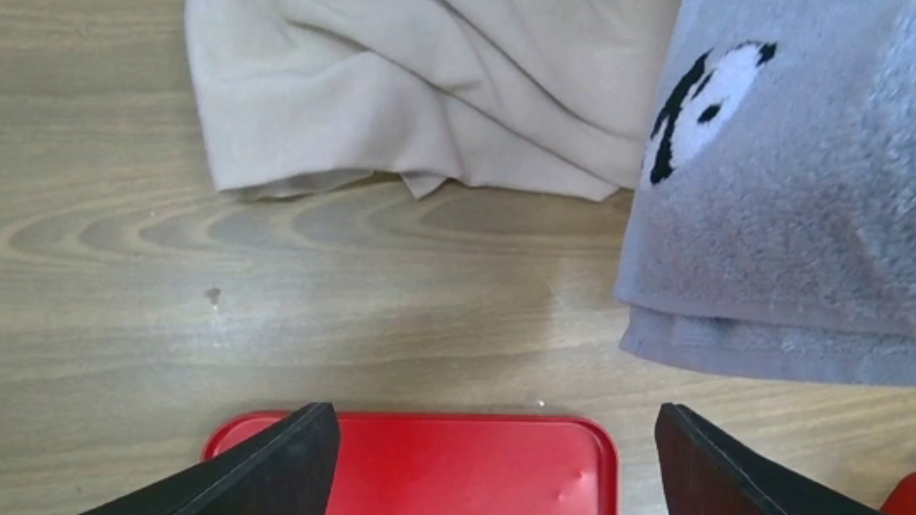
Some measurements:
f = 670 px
Carrying the beige cloth @ x=481, y=52 to the grey towel @ x=850, y=207 means a horizontal move to the right in the frame.
The way the beige cloth @ x=481, y=52 must go, vertically in the frame, to land at the grey towel @ x=850, y=207 is down.
Pushing the grey towel @ x=850, y=207 to the beige cloth @ x=481, y=52 moves it, in depth from the camera, farther
